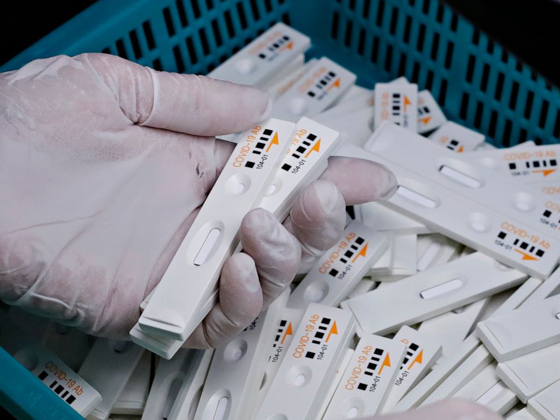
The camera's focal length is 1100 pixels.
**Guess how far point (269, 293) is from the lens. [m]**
0.307

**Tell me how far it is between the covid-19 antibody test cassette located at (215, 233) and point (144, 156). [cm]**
3.8

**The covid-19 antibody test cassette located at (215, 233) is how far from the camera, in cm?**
30.3

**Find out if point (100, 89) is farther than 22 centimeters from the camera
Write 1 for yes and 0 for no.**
1

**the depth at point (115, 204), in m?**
0.317

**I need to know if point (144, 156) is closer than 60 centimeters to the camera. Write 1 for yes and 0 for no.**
1

